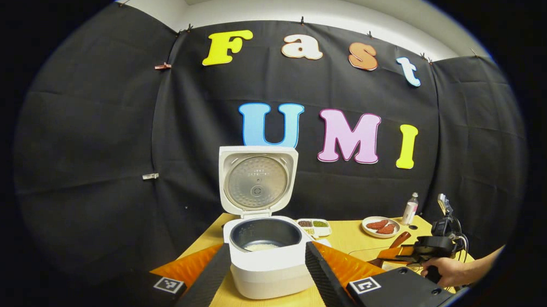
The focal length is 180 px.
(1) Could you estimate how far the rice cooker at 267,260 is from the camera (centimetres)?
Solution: 28.6 cm
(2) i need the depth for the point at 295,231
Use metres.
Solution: 0.462 m
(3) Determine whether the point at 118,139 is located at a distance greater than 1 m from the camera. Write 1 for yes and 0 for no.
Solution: 0
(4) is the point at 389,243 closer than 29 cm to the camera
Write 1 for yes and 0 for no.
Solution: 0
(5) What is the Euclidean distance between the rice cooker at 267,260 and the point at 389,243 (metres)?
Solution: 0.590 m
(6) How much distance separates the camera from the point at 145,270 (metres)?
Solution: 0.549 m
